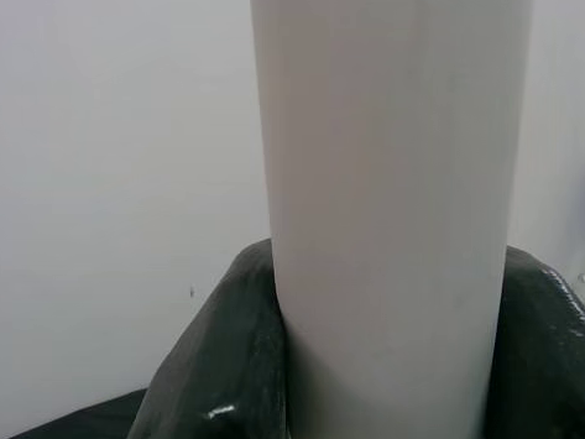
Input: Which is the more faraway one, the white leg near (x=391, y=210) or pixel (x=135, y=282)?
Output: pixel (x=135, y=282)
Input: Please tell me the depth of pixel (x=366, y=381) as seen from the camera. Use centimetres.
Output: 6.4 centimeters
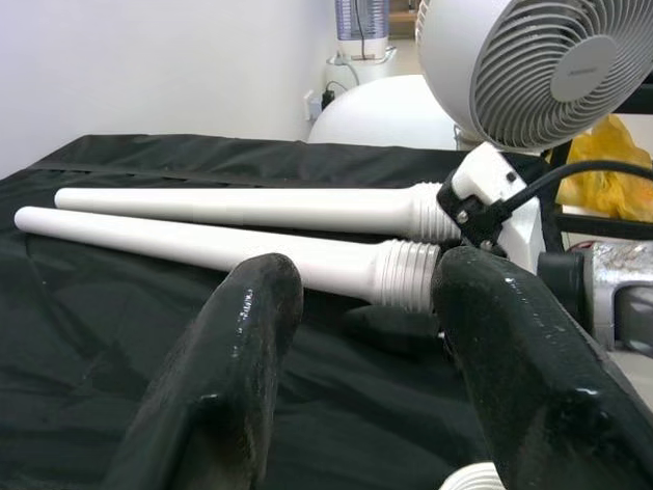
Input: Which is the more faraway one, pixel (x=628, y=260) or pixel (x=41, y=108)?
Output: pixel (x=41, y=108)
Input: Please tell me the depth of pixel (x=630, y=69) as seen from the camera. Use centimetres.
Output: 60.2 centimeters
